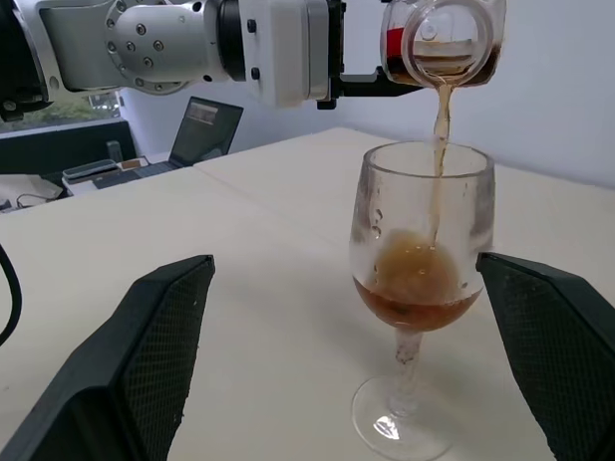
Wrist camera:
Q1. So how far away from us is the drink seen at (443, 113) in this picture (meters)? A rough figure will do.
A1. 0.18 meters

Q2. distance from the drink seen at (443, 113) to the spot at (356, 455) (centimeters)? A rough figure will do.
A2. 20 centimeters

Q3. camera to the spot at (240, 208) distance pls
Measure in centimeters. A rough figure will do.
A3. 58 centimeters

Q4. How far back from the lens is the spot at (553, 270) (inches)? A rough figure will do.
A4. 3 inches

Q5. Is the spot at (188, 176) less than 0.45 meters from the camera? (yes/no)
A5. no

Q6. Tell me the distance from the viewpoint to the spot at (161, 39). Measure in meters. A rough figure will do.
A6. 0.22 meters

